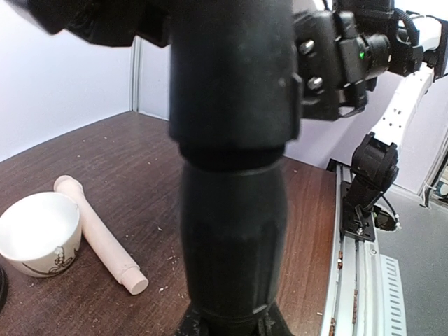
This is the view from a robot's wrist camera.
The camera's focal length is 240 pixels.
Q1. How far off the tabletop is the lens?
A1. 24.5 cm.

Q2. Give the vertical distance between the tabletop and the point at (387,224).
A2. 0.0 cm.

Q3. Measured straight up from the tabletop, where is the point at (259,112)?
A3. 23.5 cm.

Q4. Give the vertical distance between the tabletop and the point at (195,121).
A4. 23.1 cm.

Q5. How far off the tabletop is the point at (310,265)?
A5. 0.0 cm.

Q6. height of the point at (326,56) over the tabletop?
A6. 25.2 cm.

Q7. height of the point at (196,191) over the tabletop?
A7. 21.8 cm.

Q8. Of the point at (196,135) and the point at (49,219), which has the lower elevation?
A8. The point at (49,219).

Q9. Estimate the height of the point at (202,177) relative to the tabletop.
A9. 22.1 cm.

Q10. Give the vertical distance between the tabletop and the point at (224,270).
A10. 20.3 cm.

